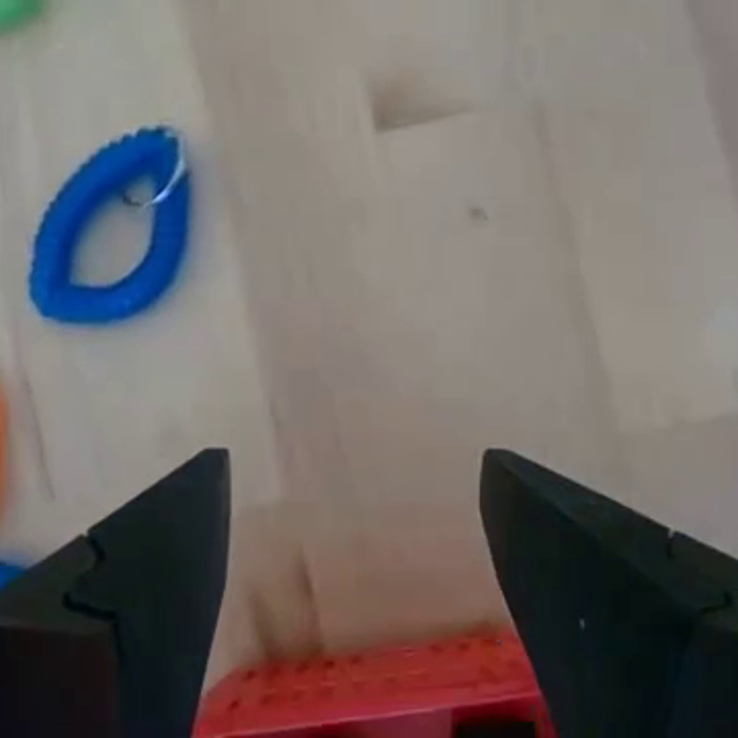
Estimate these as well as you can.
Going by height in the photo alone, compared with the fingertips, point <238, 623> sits lower.
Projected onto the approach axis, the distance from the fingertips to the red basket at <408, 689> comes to 14 millimetres.
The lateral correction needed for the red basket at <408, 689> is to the right.
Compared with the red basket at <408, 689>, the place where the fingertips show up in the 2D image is higher.
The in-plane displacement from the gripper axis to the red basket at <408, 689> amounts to 12 millimetres right and 61 millimetres down.
